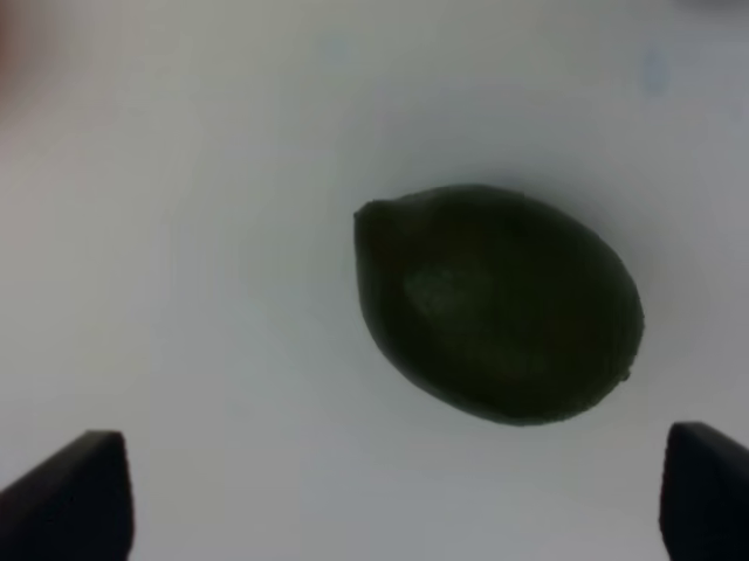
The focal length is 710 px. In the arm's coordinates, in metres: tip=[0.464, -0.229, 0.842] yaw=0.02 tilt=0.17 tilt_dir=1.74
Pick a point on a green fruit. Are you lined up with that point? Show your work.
Green fruit: at (497, 304)
Spot straight below the gripper: (384, 335)
Gap right in the picture ~ 0.028 m
Gap up in the picture ~ 0.011 m
Picture right, in the arm's axes = (cos(yaw), sin(yaw)) = (cos(0.02), sin(0.02)) = (1.000, 0.020)
Picture up, in the arm's axes = (-sin(yaw), cos(yaw)) = (-0.020, 1.000)
Move = gap right * picture right + gap up * picture up = 0.028 * (1.000, 0.020) + 0.011 * (-0.020, 1.000) = (0.028, 0.012) m
Goal = tip + move = (0.464, -0.229) + (0.028, 0.012) = (0.492, -0.217) m
Distance to move = sqrt(0.028**2 + 0.012**2) = 0.030 m
Lined up (within 0.02 m)? 0.030 >= 0.02, so no
